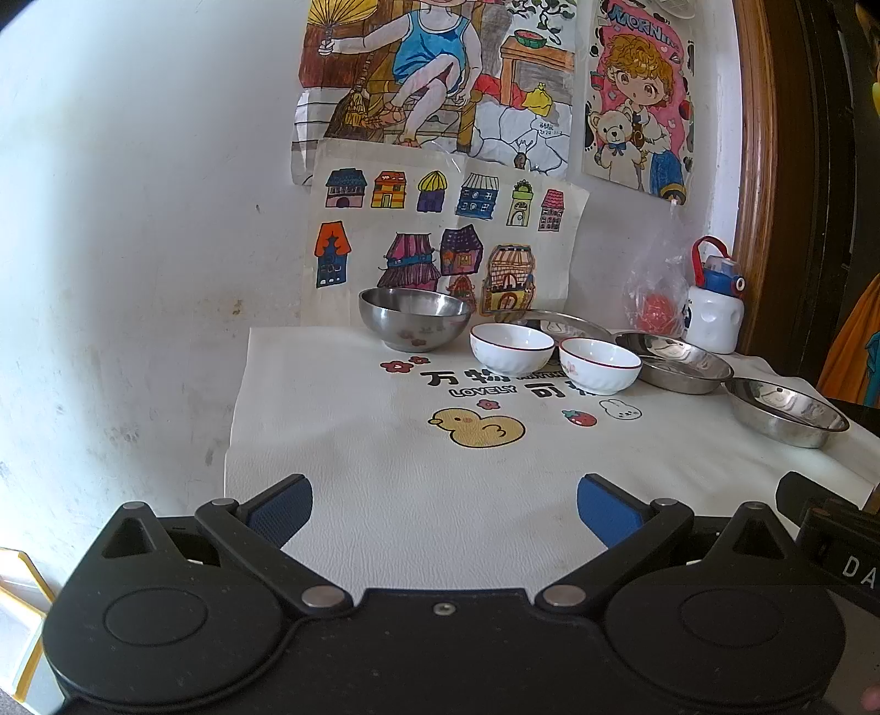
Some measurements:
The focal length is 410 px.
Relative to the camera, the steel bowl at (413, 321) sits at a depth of 16.3 inches.
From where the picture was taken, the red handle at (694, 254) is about 22.4 inches away.
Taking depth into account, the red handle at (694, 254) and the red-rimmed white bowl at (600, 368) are 15.5 inches apart.
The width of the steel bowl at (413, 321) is 4.5 inches.
